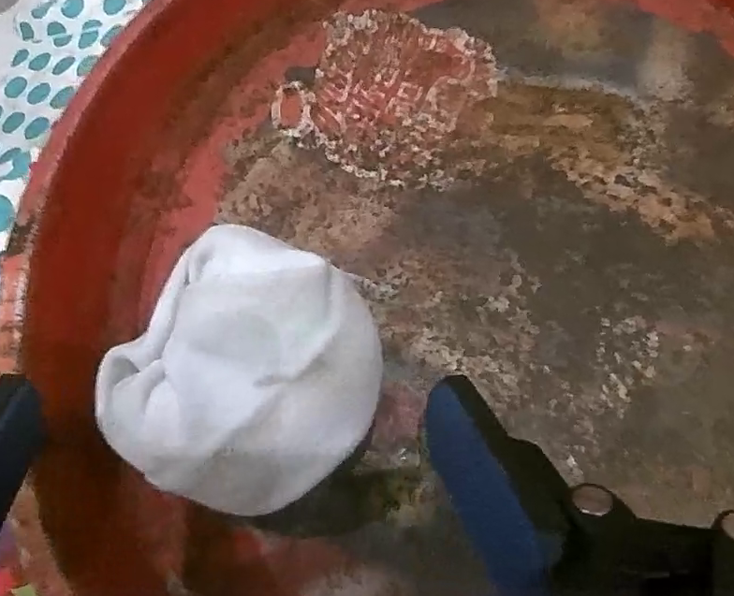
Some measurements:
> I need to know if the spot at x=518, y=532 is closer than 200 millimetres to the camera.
Yes.
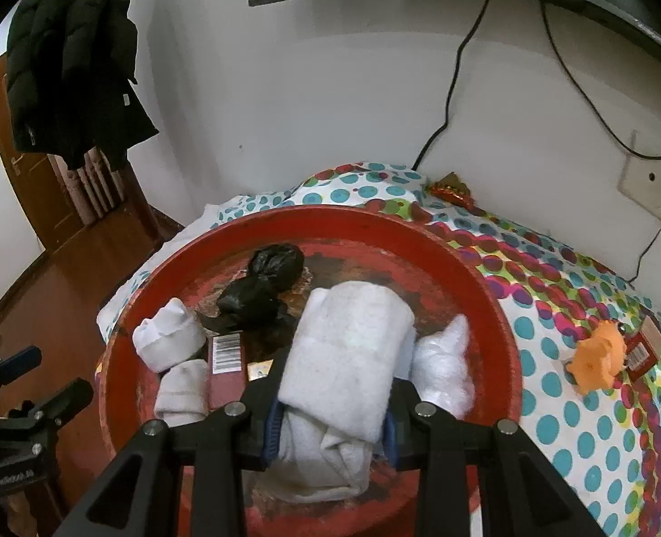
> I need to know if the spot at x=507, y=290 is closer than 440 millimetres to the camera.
Yes.
